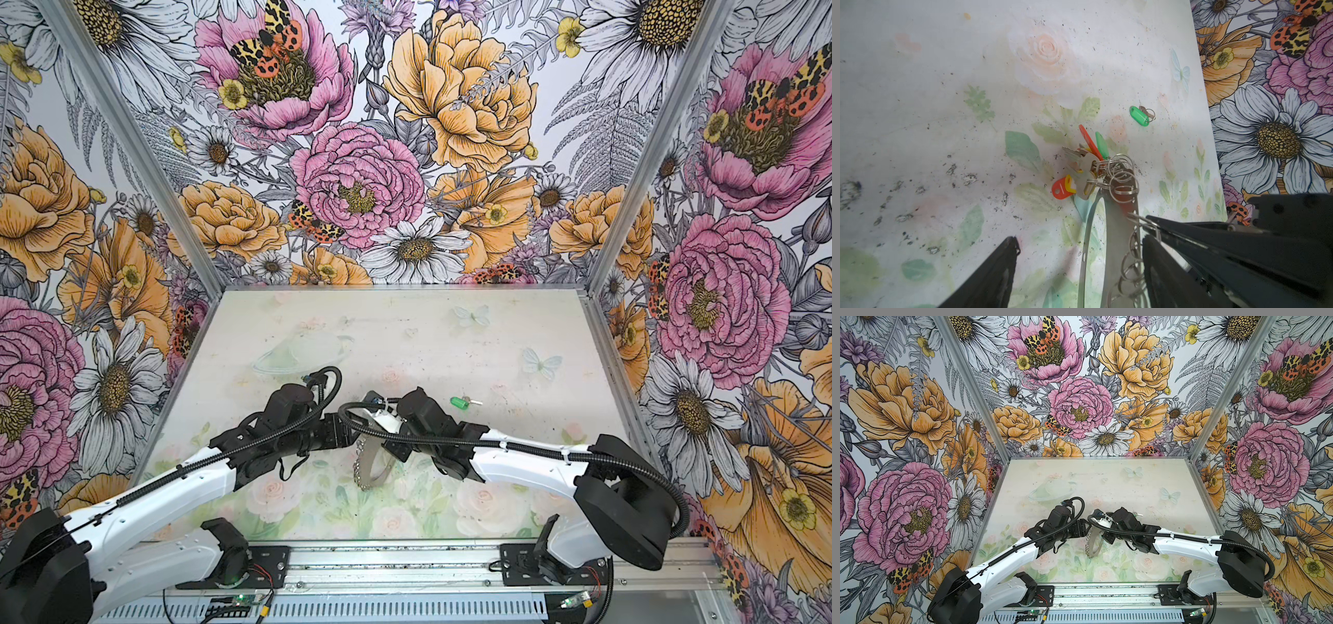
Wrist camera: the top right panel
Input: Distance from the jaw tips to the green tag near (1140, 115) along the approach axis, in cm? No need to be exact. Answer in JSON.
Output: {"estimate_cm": 25}
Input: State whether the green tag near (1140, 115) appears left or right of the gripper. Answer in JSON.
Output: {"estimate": "right"}
